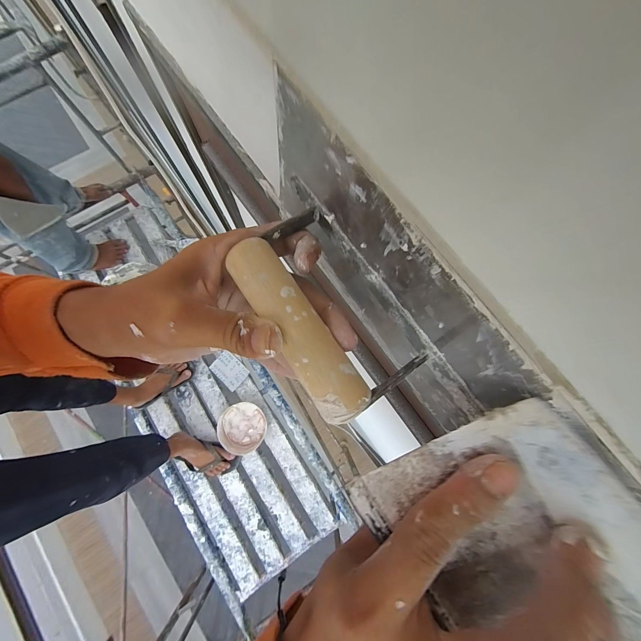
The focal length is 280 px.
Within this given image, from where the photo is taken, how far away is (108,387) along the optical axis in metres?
0.853

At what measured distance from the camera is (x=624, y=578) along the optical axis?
0.317 ft

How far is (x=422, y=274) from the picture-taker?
0.394ft

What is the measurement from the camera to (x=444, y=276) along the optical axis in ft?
0.357

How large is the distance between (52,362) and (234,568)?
1.116 metres

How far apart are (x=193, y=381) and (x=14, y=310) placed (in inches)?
38.40

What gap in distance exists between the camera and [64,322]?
0.164 m

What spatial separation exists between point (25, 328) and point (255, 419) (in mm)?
949

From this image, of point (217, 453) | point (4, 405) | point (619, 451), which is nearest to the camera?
point (619, 451)

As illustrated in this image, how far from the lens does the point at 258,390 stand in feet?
3.531

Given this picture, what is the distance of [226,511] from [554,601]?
1.159m

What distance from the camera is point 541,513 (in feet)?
0.350

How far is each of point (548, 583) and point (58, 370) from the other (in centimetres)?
30.0

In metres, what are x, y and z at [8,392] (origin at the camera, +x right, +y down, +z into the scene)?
(-0.664, 0.154, 0.592)

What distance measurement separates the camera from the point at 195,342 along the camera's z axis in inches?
5.45

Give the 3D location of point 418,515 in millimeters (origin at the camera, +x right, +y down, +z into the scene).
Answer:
(41, 81, 116)

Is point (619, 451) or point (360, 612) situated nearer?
point (619, 451)

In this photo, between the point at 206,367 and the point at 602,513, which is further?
the point at 206,367

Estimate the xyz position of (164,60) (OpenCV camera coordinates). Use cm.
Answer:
(-14.5, -24.1, 25.8)

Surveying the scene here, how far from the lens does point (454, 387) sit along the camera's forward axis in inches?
5.70

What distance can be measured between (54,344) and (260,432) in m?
0.948

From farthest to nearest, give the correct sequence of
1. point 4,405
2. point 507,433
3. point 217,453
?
point 217,453, point 4,405, point 507,433

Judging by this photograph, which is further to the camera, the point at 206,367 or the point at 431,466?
the point at 206,367
